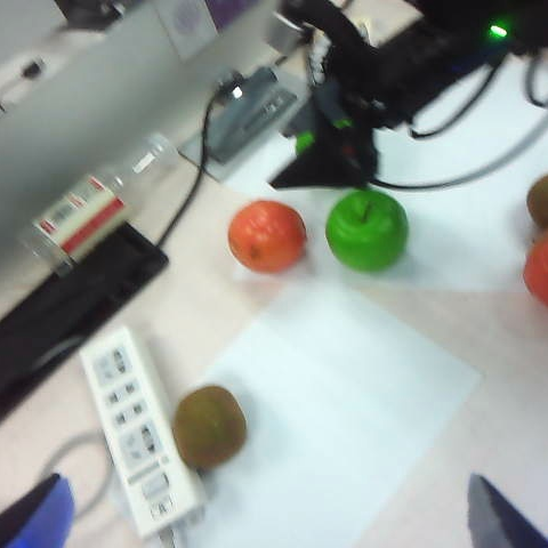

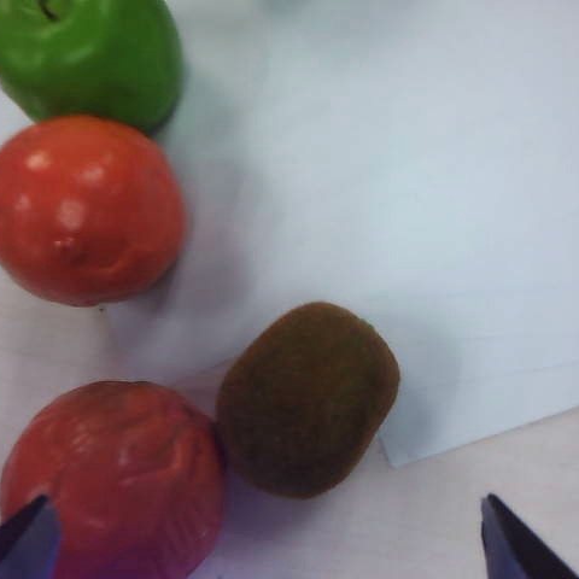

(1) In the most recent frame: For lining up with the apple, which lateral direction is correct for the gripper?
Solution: Left.
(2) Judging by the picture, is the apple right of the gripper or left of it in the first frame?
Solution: Right.
